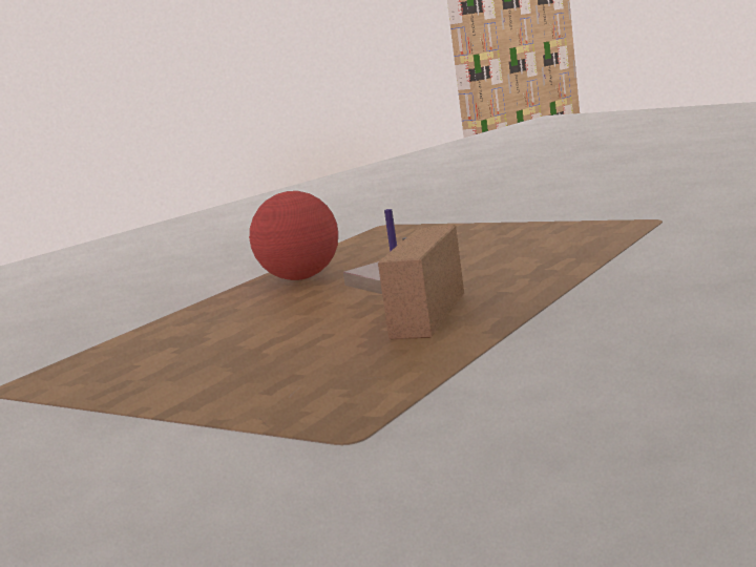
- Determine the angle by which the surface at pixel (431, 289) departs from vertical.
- about 0 deg
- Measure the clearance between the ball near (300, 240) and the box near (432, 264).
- about 4.1 inches
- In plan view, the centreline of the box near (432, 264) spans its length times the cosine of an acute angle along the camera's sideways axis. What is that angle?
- about 73 deg
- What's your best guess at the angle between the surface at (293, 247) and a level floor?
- about 86 deg
